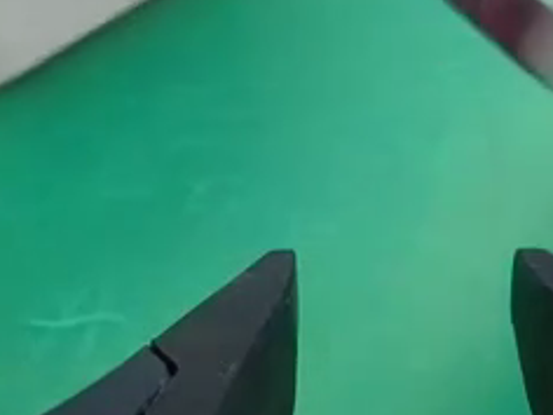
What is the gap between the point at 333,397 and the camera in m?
0.23

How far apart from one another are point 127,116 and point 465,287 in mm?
147

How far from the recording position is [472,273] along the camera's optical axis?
0.845 feet

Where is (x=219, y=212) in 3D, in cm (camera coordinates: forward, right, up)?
(27.4, -2.0, -0.1)

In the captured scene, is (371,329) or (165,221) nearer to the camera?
(371,329)

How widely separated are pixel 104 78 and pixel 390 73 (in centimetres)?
12.1

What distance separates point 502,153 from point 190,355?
0.24 meters

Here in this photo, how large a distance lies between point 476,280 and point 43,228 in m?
0.15

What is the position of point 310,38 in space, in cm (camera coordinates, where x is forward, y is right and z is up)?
(33.8, 1.6, 7.6)

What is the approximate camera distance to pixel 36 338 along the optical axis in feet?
0.79

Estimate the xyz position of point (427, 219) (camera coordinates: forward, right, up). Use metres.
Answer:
(0.272, 0.055, -0.004)

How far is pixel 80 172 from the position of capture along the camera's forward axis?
0.28 metres

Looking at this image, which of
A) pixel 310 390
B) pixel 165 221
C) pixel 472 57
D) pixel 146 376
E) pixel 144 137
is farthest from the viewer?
pixel 472 57

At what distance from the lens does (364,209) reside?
275 millimetres

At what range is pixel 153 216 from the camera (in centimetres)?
27.2

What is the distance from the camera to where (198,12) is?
35.0 centimetres

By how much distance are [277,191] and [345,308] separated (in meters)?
0.06

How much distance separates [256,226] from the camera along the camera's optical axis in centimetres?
27.0

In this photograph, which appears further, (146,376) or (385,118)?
(385,118)

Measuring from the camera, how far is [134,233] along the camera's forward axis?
268 mm

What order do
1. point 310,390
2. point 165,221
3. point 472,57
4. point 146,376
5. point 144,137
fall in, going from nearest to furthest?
point 146,376, point 310,390, point 165,221, point 144,137, point 472,57

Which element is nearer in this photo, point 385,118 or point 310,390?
point 310,390
